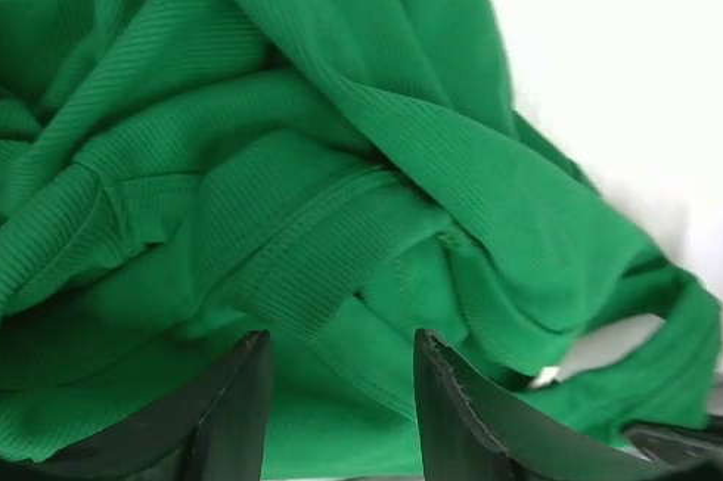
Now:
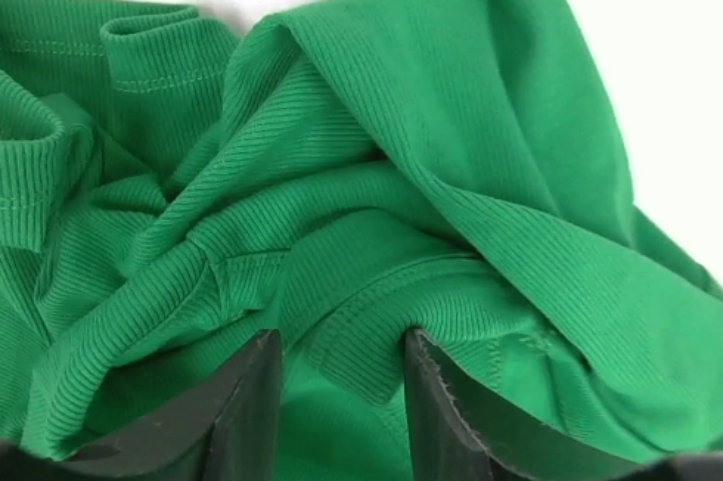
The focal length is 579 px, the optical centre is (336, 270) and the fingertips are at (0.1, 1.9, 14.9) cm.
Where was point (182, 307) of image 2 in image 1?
[77, 237]
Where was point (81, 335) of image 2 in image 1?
out of view
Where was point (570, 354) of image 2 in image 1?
[474, 248]
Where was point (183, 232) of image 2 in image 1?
[69, 155]
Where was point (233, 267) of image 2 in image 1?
[131, 192]
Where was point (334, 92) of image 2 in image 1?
out of view
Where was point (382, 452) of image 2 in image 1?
[304, 368]
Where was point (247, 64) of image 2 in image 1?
out of view
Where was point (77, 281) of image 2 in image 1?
out of view
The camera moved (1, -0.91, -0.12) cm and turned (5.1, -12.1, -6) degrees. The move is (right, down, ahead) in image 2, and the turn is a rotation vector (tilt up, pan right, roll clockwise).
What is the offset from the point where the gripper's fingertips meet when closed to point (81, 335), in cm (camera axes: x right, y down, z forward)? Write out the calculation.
In image 1: out of view, so can't triangulate
Depth by eye ≈ 14.9 cm
Right of the camera = (x − centre x) × depth ÷ focal length = (81 − 336) × 14.9 ÷ 579 = -6.6 cm
Down from the camera = (y − centre y) × depth ÷ focal length = (335 − 270) × 14.9 ÷ 579 = 1.7 cm
From the fingertips = (right, down, depth) − fingertips = (-6.6, 1.7, 14.9) − (0.1, 1.9, 14.9) = (-6.7, -0.2, 0.0) cm
Would the fingertips close on that exact spot? no
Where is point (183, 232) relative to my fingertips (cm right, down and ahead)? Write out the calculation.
In image 1: (69, 155)
Lens distortion: small
Corrected for the turn = (69, 155) rotated by (-5.1, 12.1, 6) degrees = (218, 195)
Disparity in y = 195 − 232 = -37 px
Pixels from centre = 195 − 270 = -75 px
Depth = (focal length × move down − pixels from centre × move ahead) ÷ disparity = (579 × (-0.91) − (-75) × (-0.12)) ÷ (-37) = (-526.89 − 9) ÷ (-37) = -535.89 ÷ (-37) = 14.5 cm
Right of the camera = (x − centre x) × depth ÷ focal length = (183 − 336) × 14.5 ÷ 579 = -3.8 cm
Down from the camera = (y − centre y) × depth ÷ focal length = (232 − 270) × 14.5 ÷ 579 = -1.0 cm
From the fingertips = (right, down, depth) − fingertips = (-3.8, -1.0, 14.5) − (0.1, 1.9, 14.9) = (-3.9, -2.9, -0.4) cm
Would the fingertips close on that exact spot? no
